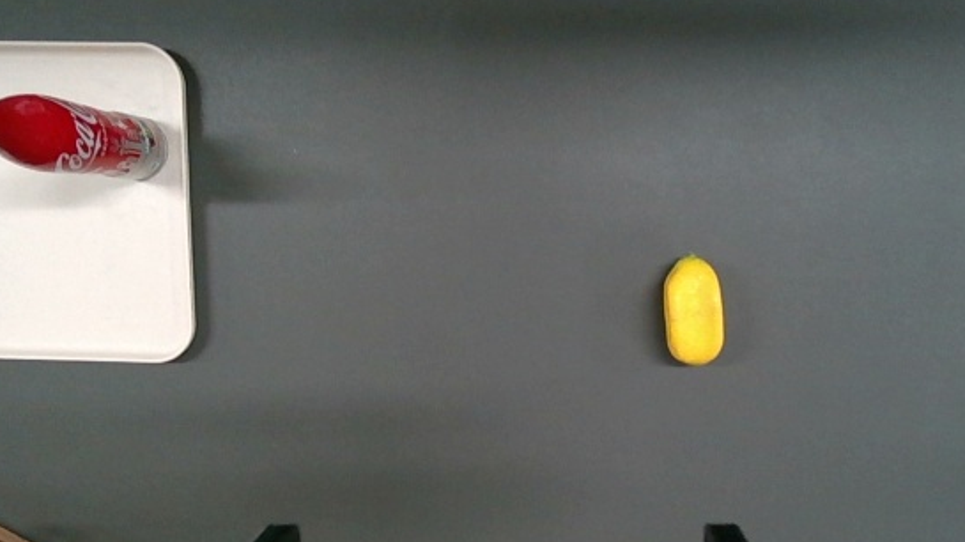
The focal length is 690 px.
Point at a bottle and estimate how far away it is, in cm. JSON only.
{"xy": [43, 133], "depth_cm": 44.6}
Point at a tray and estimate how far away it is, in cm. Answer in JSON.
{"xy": [75, 259], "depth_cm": 58.2}
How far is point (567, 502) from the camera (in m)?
0.600
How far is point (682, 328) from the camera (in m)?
0.537
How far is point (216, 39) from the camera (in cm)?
55.9
